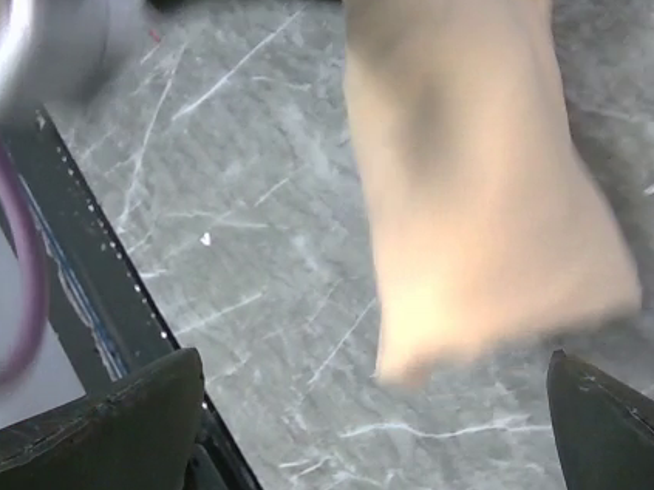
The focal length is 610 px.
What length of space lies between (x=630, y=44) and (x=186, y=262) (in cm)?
28.7

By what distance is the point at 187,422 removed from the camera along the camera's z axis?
14.3cm

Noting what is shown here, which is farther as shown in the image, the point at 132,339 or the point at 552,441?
the point at 132,339

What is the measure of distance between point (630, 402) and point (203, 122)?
12.93 inches

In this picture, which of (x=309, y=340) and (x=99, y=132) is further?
(x=99, y=132)

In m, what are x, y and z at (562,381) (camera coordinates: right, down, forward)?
(0.055, 0.032, 0.134)

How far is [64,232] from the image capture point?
1.657 feet

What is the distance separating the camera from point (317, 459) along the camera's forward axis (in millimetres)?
334

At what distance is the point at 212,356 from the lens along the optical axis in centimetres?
39.1

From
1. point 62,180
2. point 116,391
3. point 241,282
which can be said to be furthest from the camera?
point 62,180

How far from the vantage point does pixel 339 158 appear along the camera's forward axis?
316mm

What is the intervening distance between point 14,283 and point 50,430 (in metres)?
0.521

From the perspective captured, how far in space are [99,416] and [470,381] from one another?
19.8cm

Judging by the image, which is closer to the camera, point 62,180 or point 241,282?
point 241,282

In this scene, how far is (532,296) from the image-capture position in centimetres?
17.8

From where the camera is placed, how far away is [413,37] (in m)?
0.188

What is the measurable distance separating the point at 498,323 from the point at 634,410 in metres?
0.080

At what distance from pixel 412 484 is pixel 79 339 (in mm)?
307

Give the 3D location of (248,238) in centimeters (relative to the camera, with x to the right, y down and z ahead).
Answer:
(-4.5, -0.3, 36.4)

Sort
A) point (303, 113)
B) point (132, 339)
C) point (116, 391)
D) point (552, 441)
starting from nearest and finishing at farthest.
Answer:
point (116, 391) → point (552, 441) → point (303, 113) → point (132, 339)

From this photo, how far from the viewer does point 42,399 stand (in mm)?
544

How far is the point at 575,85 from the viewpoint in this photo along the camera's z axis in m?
0.234

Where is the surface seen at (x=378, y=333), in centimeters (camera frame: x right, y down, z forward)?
(2.6, 4.4, 30.3)
